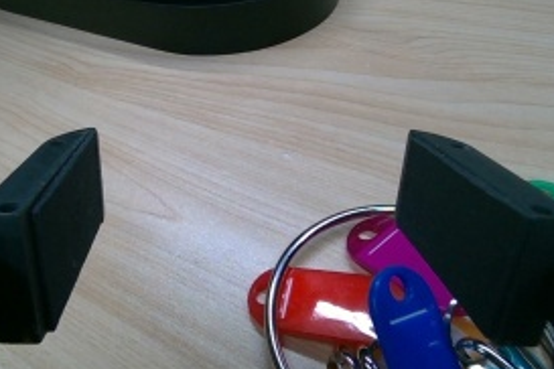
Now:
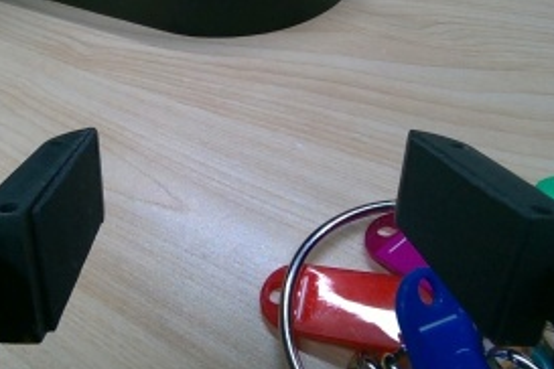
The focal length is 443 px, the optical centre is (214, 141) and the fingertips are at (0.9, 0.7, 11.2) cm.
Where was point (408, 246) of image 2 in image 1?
[388, 248]
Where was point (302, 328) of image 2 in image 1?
[285, 326]
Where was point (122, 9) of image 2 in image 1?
[120, 30]
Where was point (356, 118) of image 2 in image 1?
[340, 129]
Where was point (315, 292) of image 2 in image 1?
[298, 293]
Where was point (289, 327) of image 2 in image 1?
[273, 325]
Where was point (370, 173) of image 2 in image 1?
[353, 181]
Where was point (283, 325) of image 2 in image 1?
[267, 323]
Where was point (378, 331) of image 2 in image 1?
[356, 327]
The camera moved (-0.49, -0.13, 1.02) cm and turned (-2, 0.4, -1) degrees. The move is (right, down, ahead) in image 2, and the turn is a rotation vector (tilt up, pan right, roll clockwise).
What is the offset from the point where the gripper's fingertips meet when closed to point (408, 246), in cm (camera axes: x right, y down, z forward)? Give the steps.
Match in image 1: (388, 248)
Lens distortion: small
Without the rotation = (388, 248) rotated by (2, -0.4, 1) degrees = (381, 234)
Disparity in x = 381 - 408 = -27 px
Pixels from centre = 381 - 214 = 167 px
Depth = (focal length * move right - pixels from centre * move ahead) / disparity = (443 * (-0.49) - 167 * 1.02) / (-27) = (-217.07 - 170.34) / (-27) = -387.41 / (-27) = 14.3 cm
Right of the camera = (x - centre x) * depth / focal length = (408 - 214) * 14.3 / 443 = 6.3 cm
Down from the camera = (y - centre y) * depth / focal length = (246 - 141) * 14.3 / 443 = 3.4 cm
From the fingertips = (right, down, depth) - fingertips = (6.3, 3.4, 14.3) - (0.9, 0.7, 11.2) = (5.4, 2.7, 3.1) cm
Between the fingers? no
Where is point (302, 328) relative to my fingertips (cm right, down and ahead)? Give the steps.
Match in image 1: (285, 326)
Lens distortion: small
Without the rotation = (285, 326) rotated by (2, -0.4, 1) degrees = (278, 309)
Disparity in x = 278 - 302 = -24 px
Pixels from centre = 278 - 214 = 64 px
Depth = (focal length * move right - pixels from centre * move ahead) / disparity = (443 * (-0.49) - 64 * 1.02) / (-24) = (-217.07 - 65.28) / (-24) = -282.35 / (-24) = 11.8 cm
Right of the camera = (x - centre x) * depth / focal length = (302 - 214) * 11.8 / 443 = 2.3 cm
Down from the camera = (y - centre y) * depth / focal length = (328 - 141) * 11.8 / 443 = 5.0 cm
From the fingertips = (right, down, depth) - fingertips = (2.3, 5.0, 11.8) - (0.9, 0.7, 11.2) = (1.4, 4.3, 0.6) cm
Between the fingers? no
